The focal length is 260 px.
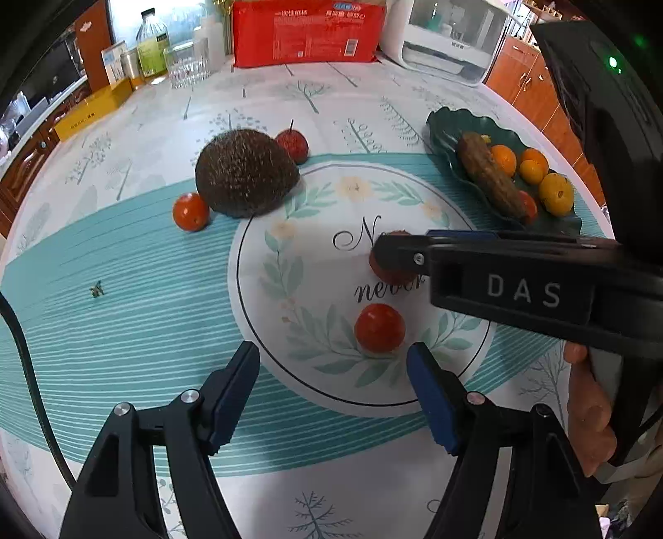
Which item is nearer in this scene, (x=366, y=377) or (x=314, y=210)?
(x=366, y=377)

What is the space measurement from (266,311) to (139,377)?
3.89 inches

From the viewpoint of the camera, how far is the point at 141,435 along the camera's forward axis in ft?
0.179

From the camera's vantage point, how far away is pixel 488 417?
60 mm

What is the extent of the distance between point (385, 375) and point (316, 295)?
0.064 metres

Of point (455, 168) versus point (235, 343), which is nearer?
point (235, 343)

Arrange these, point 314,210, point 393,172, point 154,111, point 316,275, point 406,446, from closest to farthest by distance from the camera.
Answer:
point 406,446 < point 316,275 < point 314,210 < point 393,172 < point 154,111

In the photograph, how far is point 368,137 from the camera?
0.784 feet

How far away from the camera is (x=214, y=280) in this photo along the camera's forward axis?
154 mm

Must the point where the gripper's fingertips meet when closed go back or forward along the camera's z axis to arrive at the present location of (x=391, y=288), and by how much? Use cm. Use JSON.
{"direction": "forward", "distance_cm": 3.4}

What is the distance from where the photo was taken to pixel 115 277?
145 millimetres

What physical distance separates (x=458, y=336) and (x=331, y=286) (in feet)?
0.306

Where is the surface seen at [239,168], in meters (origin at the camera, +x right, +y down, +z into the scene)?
(-0.053, -0.066, 0.132)

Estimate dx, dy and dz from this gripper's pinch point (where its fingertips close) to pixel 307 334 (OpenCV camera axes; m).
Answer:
(-0.013, -0.004, 0.016)

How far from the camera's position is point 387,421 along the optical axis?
12.9cm

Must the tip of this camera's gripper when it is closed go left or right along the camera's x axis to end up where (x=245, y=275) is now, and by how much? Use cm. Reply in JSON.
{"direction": "left", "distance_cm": 5.4}

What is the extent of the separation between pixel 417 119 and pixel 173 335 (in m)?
0.360

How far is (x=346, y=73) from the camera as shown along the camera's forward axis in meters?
0.334

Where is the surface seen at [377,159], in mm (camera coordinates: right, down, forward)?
(45, -117, 222)

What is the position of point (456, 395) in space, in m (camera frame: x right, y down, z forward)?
(0.043, 0.039, 0.073)

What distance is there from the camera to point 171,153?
20.7 centimetres

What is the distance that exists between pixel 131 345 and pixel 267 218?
5.29 inches

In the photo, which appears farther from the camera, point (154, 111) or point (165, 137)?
point (154, 111)

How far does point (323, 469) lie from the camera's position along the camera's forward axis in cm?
11.3

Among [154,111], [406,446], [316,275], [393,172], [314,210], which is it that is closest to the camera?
[406,446]

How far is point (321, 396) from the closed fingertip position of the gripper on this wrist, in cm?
3.0

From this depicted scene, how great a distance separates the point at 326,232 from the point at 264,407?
121 millimetres
